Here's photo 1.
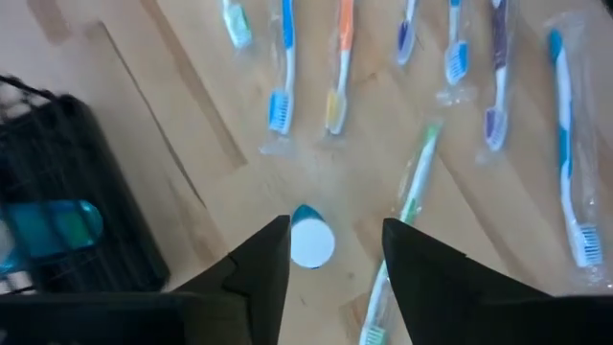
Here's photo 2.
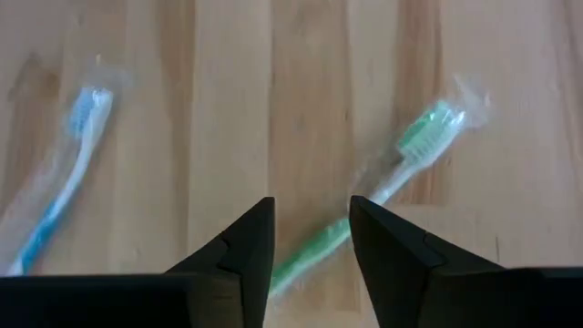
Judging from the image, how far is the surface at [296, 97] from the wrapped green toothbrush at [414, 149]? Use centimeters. 6.4 cm
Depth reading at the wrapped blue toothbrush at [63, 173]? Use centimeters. 17.2 cm
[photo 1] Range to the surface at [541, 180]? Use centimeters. 25.4 cm
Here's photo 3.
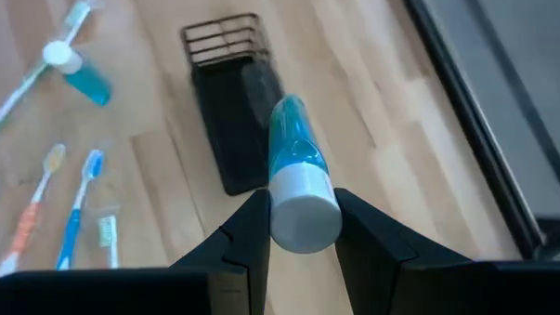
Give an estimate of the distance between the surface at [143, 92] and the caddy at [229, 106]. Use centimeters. 10.2 cm
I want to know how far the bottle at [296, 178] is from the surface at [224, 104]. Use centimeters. 27.8 cm
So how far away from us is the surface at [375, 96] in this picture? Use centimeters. 39.6 cm
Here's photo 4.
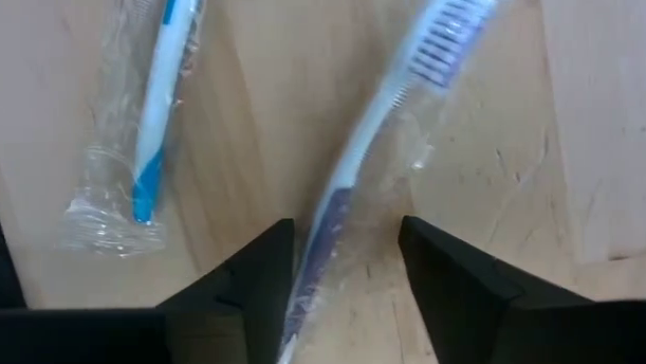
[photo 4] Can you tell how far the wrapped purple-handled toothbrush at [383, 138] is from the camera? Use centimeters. 9.7 cm
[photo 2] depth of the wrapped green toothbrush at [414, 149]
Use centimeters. 13.8 cm
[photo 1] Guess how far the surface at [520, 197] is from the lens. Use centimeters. 25.2 cm
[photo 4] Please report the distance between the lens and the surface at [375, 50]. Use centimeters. 9.3 cm
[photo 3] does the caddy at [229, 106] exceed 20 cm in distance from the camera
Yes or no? Yes
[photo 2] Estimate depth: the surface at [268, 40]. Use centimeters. 16.1 cm
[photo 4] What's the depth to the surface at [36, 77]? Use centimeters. 10.4 cm
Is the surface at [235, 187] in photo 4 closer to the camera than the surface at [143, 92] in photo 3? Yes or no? Yes
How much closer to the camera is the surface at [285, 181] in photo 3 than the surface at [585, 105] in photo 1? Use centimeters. 16.2 cm
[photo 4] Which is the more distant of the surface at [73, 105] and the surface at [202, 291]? The surface at [73, 105]
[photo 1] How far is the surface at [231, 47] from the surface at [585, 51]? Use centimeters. 30.6 cm
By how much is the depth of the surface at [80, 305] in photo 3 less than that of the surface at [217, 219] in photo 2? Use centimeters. 11.8 cm
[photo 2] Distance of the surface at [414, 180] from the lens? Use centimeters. 13.7 cm
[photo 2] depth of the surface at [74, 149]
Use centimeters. 17.3 cm
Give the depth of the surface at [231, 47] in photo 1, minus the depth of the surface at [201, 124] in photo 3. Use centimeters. -8.8 cm
